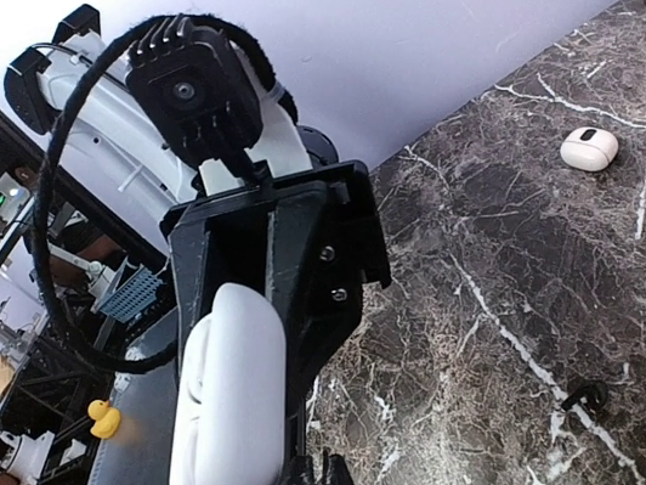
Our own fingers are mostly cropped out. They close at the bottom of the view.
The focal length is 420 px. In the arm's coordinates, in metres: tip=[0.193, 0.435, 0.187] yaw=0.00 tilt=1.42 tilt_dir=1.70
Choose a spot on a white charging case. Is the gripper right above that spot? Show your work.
White charging case: pixel (589, 150)
Going straight down, the gripper lands at: (316, 472)
Error right in the picture ≈ 0.180 m
Error up in the picture ≈ 0.251 m
Picture right, in the arm's axes = (cos(yaw), sin(yaw)) = (cos(0.00), sin(0.00)) = (1.000, 0.000)
Picture up, in the arm's axes = (-sin(yaw), cos(yaw)) = (0.000, 1.000)
Move = error right × picture right + error up × picture up = 0.180 × (1.000, 0.000) + 0.251 × (0.000, 1.000) = (0.180, 0.251) m
Target = tip + move = (0.193, 0.435) + (0.180, 0.251) = (0.373, 0.686) m
Distance to move = √(0.180² + 0.251²) = 0.309 m
Lined up (within 0.02 m)? 0.309 ≥ 0.02, so no
